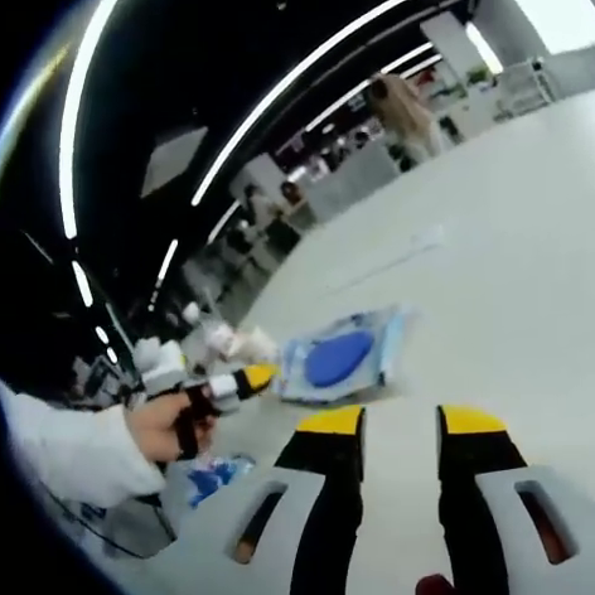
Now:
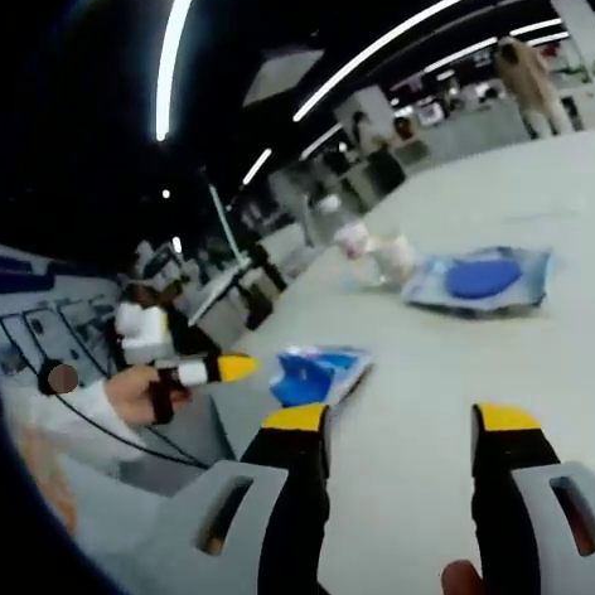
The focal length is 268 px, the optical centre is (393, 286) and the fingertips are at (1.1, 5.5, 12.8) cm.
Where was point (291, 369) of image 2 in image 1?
[199, 484]
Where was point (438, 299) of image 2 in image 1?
[298, 393]
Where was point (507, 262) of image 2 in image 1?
[358, 334]
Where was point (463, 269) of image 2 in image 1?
[320, 350]
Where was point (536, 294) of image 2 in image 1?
[375, 374]
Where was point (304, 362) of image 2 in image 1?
[201, 476]
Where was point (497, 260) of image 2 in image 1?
[349, 333]
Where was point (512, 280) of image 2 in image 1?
[362, 356]
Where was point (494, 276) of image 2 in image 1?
[345, 355]
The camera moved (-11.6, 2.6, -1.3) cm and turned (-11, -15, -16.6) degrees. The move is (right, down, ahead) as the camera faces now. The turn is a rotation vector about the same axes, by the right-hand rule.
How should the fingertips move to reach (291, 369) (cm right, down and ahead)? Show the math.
In image 1: (199, 484)
Lens distortion: too large to triangulate
Depth by eye: about 33.2 cm
Right of the camera: about -13.8 cm
Down from the camera: about 11.3 cm
Offset = (right, down, depth) - fingertips = (-13.8, 11.3, 33.2) - (1.1, 5.5, 12.8) = (-14.9, 5.8, 20.4) cm
Would the fingertips close on that exact spot? no
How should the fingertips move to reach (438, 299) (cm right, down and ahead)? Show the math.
In image 1: (298, 393)
Lens distortion: too large to triangulate
Depth by eye: about 34.7 cm
Right of the camera = (x - centre x) * depth / focal length = (438 - 393) * 34.7 / 268 = 5.8 cm
Down from the camera = (y - centre y) * depth / focal length = (299 - 286) * 34.7 / 268 = 1.7 cm
Offset = (right, down, depth) - fingertips = (5.8, 1.7, 34.7) - (1.1, 5.5, 12.8) = (4.7, -3.8, 21.9) cm
Would the fingertips close on that exact spot? no
